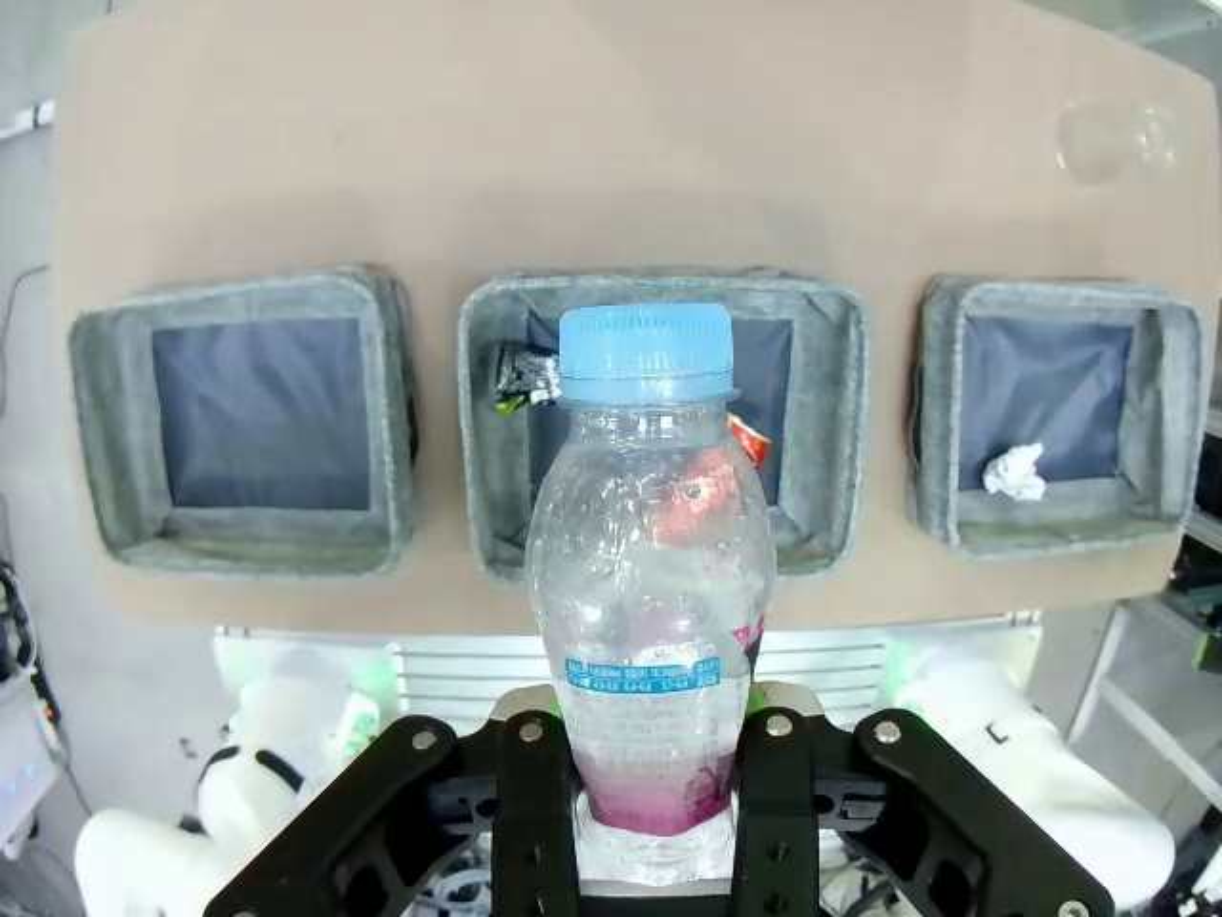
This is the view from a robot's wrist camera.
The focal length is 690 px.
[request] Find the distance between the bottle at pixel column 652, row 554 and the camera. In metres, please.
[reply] 0.099 metres, roughly.
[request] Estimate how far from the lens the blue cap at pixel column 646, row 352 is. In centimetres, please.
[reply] 10.2 centimetres, roughly.
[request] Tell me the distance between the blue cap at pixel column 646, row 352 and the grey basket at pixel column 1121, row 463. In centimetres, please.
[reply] Roughly 69.0 centimetres.
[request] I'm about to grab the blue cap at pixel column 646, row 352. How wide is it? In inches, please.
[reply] About 0.6 inches, judging by the image.
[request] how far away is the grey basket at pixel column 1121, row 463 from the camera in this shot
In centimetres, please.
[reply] Depth: 57.2 centimetres.
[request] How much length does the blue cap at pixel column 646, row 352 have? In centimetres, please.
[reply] Around 2.7 centimetres, longest side.
